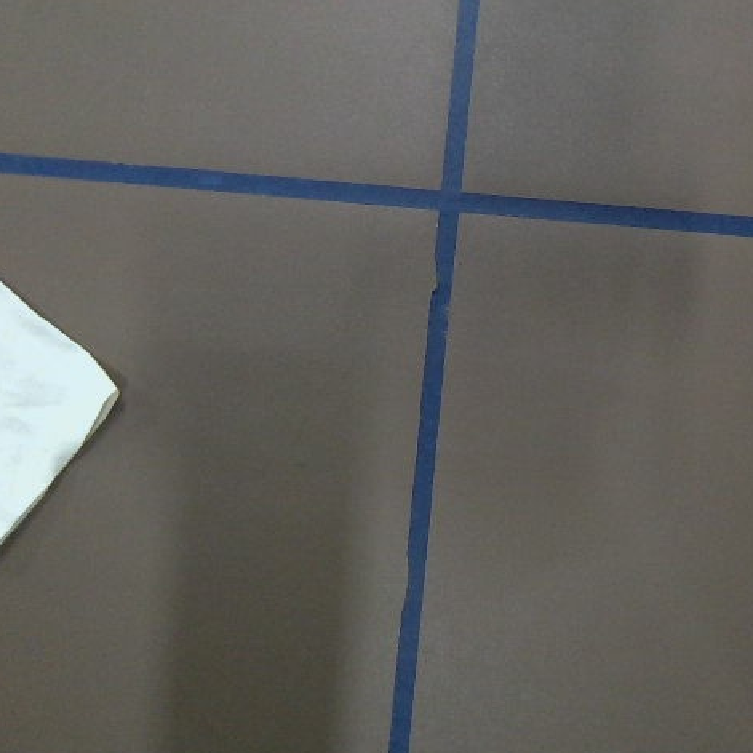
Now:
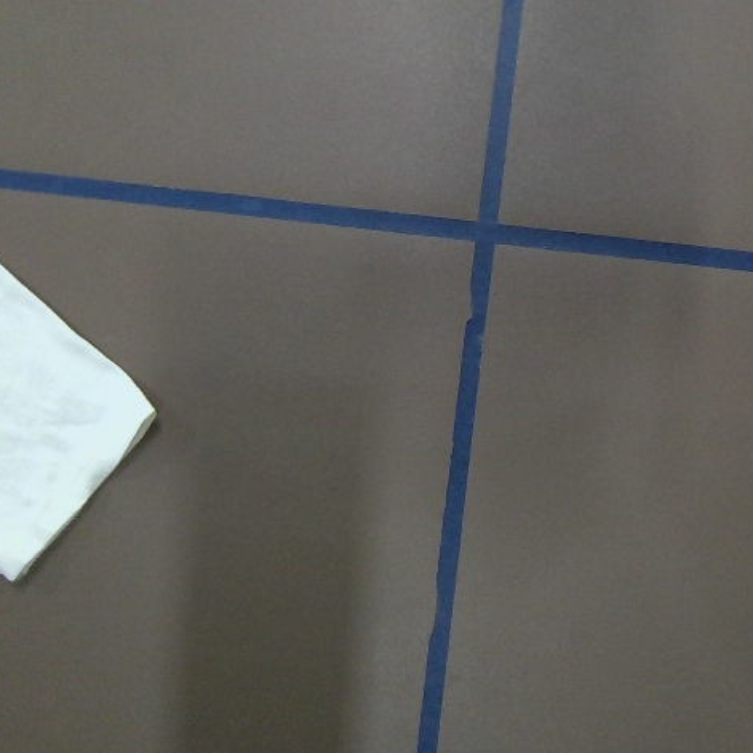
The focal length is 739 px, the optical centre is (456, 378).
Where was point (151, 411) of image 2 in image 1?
[113, 390]
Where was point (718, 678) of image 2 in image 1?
[696, 649]
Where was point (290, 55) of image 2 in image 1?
[247, 26]
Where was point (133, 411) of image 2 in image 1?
[95, 391]
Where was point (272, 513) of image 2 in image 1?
[239, 492]
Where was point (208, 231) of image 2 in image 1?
[168, 206]
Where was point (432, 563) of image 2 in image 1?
[403, 538]
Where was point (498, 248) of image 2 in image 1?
[462, 217]
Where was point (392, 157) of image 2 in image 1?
[353, 127]
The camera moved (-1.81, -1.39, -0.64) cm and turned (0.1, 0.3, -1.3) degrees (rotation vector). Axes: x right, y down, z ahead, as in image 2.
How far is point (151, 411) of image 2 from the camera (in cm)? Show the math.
Same point in image 1: (113, 390)
Lens distortion: small
Corrected for the turn = (113, 390) rotated by (-0.1, -0.3, 1.3) degrees = (108, 383)
Shift in x = 108 - 151 = -43 px
Pixels from centre = 108 - 456 = -348 px
Depth = (focal length * move right - pixels from centre * move ahead) / shift = (739 * (-1.81) - (-348) * (-0.64)) / (-43) = (-1337.59 - 222.72) / (-43) = -1560.31 / (-43) = 36.3 cm
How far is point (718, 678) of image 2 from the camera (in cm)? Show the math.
Same point in image 1: (696, 649)
Lens distortion: small
Corrected for the turn = (696, 649) rotated by (-0.1, -0.3, 1.3) degrees = (686, 655)
Shift in x = 686 - 718 = -32 px
Pixels from centre = 686 - 456 = 230 px
Depth = (focal length * move right - pixels from centre * move ahead) / shift = (739 * (-1.81) - 230 * (-0.64)) / (-32) = (-1337.59 - (-147.2)) / (-32) = -1190.39 / (-32) = 37.2 cm
